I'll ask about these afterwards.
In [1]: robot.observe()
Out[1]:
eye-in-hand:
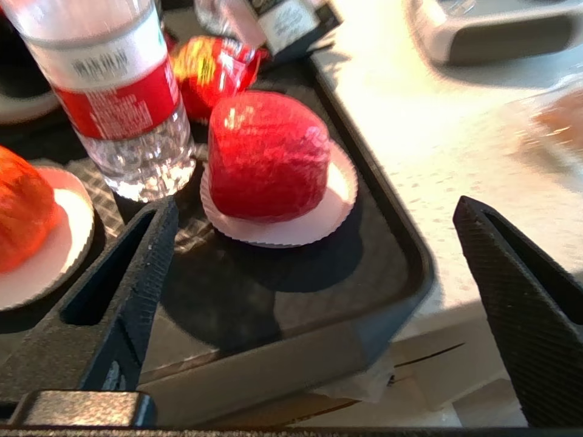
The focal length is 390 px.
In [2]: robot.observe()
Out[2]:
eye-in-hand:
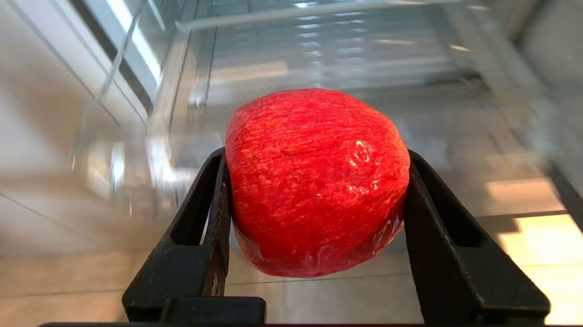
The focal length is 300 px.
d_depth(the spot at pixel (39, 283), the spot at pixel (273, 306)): 11 inches.
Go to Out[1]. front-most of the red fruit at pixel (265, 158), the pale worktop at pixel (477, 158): The red fruit.
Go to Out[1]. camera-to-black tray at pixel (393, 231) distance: 10 inches.
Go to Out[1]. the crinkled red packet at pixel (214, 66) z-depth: 12 inches.
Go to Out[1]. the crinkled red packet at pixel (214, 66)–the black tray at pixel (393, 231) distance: 7 inches.
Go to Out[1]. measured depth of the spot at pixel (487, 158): 12 inches.
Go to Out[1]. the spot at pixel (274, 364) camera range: 8 inches.
